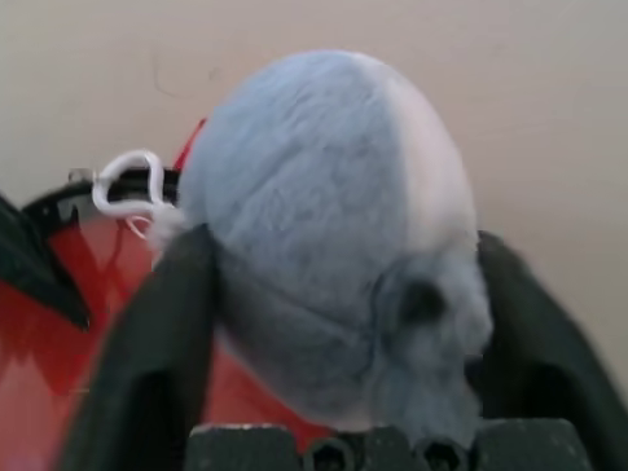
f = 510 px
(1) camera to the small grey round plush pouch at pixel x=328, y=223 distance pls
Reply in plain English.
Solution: 9.7 cm, roughly.
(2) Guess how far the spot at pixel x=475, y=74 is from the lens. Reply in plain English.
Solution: About 19.1 cm.
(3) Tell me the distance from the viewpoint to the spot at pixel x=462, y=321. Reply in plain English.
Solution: It's 9.2 cm away.
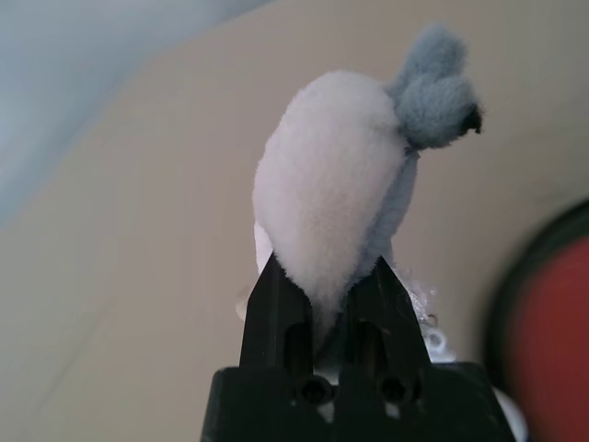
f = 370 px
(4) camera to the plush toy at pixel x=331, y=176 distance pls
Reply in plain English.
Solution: 9.8 cm, roughly.
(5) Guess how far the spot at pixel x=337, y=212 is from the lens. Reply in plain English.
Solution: About 9.8 cm.
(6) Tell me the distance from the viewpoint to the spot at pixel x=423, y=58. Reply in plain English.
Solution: It's 9.7 cm away.
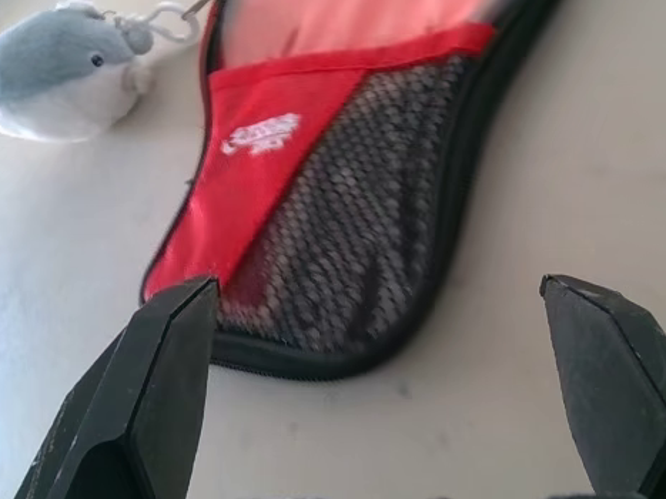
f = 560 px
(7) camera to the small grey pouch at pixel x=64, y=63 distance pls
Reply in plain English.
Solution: 28.8 cm, roughly.
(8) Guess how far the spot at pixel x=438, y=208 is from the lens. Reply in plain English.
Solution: About 17.2 cm.
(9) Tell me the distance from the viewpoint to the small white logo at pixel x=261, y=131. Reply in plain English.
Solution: It's 22.5 cm away.
